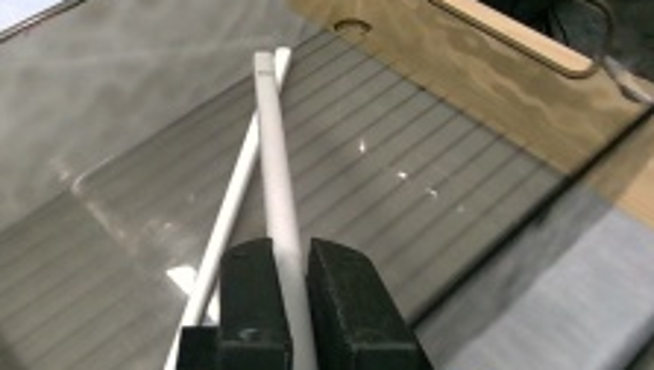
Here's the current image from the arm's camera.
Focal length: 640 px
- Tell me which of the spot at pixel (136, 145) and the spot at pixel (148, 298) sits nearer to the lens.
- The spot at pixel (148, 298), I think.
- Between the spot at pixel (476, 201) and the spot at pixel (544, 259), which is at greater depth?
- The spot at pixel (476, 201) is farther.
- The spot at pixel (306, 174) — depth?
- Close to 260 mm.
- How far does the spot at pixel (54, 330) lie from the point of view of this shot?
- Roughly 207 mm.
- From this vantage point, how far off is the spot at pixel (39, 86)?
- 212 mm, roughly.
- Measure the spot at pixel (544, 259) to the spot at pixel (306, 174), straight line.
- Looks like 93 mm.
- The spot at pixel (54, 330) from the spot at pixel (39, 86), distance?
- roughly 85 mm
